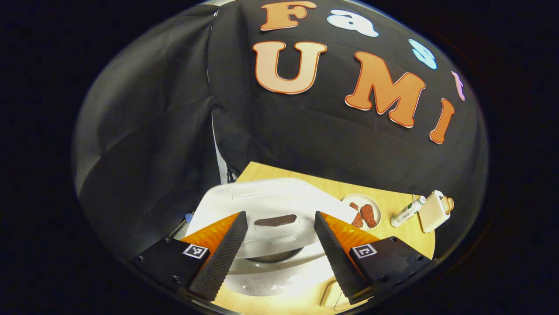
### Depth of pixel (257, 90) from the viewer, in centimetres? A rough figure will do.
Maybe 59 centimetres.

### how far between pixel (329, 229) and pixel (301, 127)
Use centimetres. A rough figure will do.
About 57 centimetres, straight-line.

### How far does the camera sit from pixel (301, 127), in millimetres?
624 millimetres from the camera.

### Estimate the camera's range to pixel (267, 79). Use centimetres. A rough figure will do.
It's about 54 centimetres away.

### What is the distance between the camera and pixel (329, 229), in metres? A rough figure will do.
Around 0.11 metres.

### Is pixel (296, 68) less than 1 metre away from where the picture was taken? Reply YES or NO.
YES

